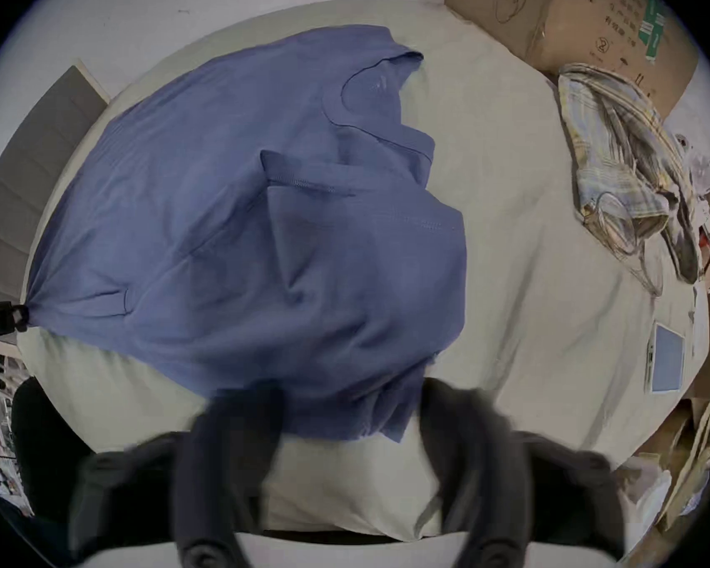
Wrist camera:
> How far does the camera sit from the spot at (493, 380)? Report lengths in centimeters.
11
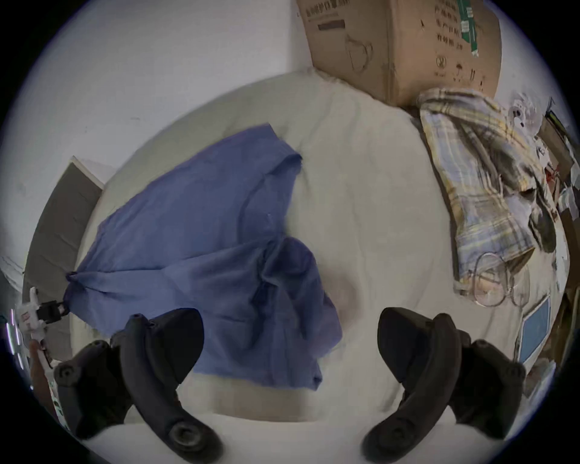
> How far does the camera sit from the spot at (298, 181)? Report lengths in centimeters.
21
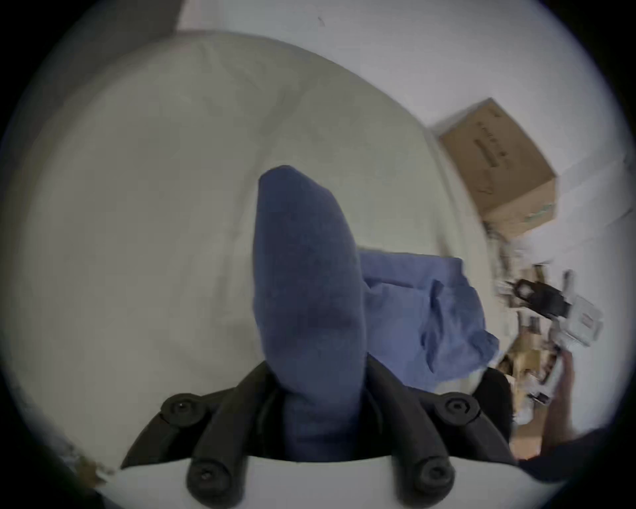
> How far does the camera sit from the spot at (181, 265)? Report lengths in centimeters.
12
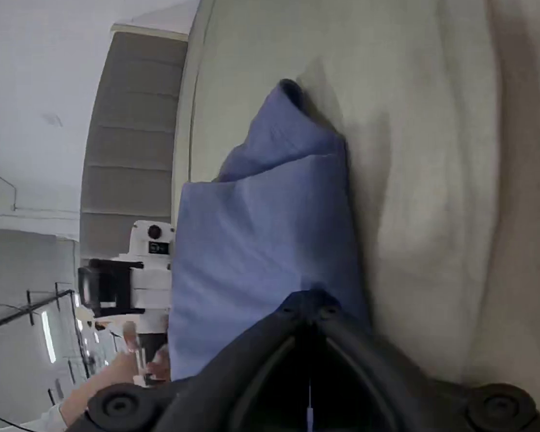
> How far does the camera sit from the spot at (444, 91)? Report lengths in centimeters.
6
